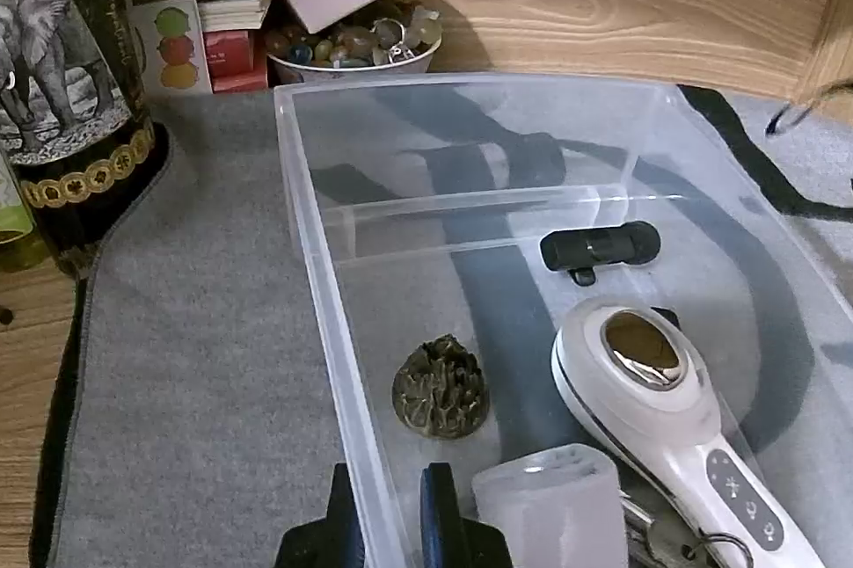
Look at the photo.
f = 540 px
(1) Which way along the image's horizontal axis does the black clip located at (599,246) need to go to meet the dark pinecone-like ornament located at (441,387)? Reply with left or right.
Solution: Left
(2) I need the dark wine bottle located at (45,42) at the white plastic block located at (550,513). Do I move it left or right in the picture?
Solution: Right
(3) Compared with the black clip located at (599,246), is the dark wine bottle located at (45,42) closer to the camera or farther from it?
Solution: Closer
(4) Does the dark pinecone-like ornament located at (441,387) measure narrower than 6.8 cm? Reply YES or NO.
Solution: YES
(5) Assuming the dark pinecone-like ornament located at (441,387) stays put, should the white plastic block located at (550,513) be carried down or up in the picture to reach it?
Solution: Up
